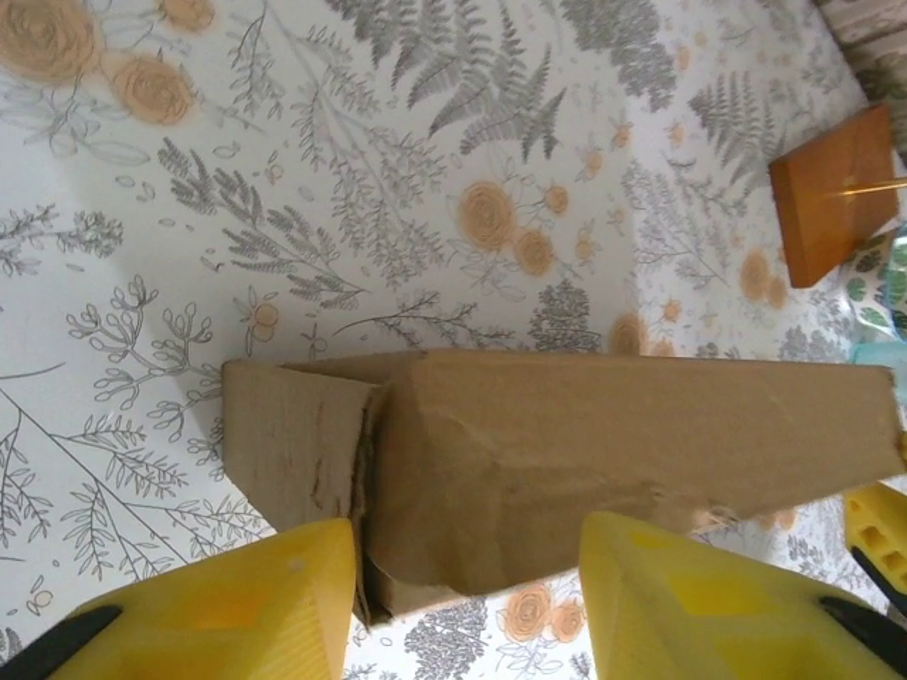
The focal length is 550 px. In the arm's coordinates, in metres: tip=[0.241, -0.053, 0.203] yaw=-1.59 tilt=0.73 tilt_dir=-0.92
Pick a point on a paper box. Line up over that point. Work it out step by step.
Paper box: at (468, 461)
Spot straight below the gripper: (388, 498)
Gap right in the image ≈ 0.015 m
Gap up in the image ≈ 0.008 m
Image right, in the arm's axes = (cos(yaw), sin(yaw)) = (cos(-1.59), sin(-1.59)) = (-0.019, -1.000)
Image up, in the arm's axes = (-sin(yaw), cos(yaw)) = (1.000, -0.019)
Move = gap right · image right + gap up · image up = 0.015 · (-0.019, -1.000) + 0.008 · (1.000, -0.019) = (0.008, -0.015) m
Target = tip + move = (0.241, -0.053) + (0.008, -0.015) = (0.249, -0.068) m
Distance to move = √(0.008² + (-0.015)²) = 0.017 m
Already lined up (within 0.02 m)? 0.017 < 0.02, so yes
